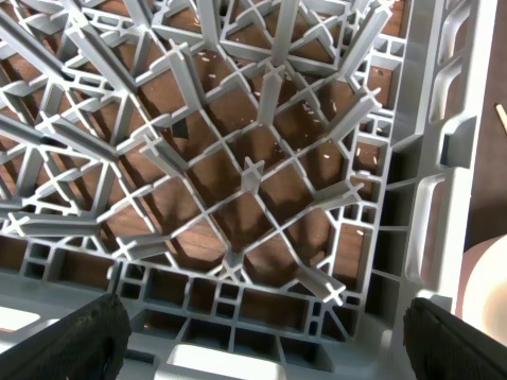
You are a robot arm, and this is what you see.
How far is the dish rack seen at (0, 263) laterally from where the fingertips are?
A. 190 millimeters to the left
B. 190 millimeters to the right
A
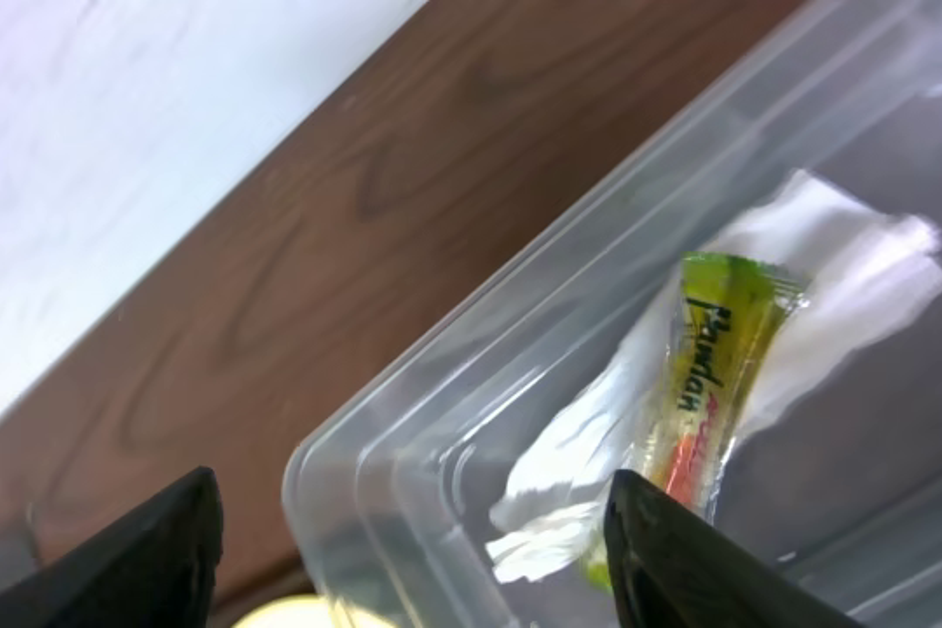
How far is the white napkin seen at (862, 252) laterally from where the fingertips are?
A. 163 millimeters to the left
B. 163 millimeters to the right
B
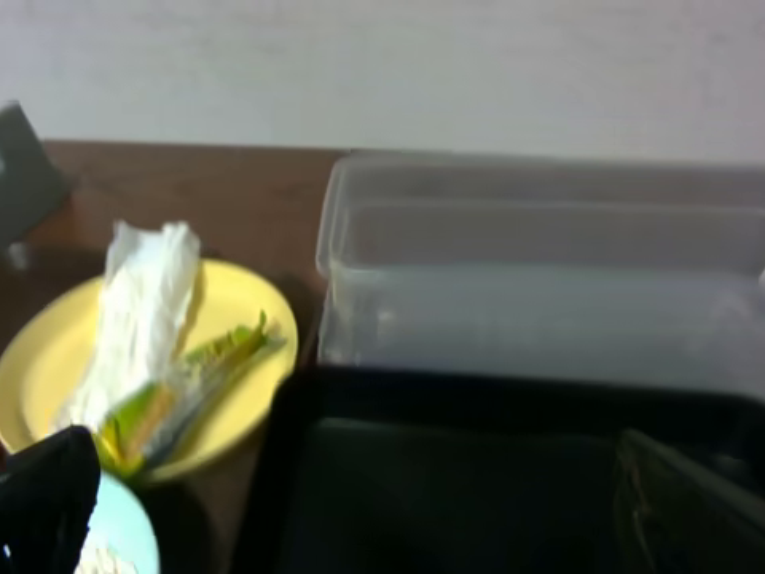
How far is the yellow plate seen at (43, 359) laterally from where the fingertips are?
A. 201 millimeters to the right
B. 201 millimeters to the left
B
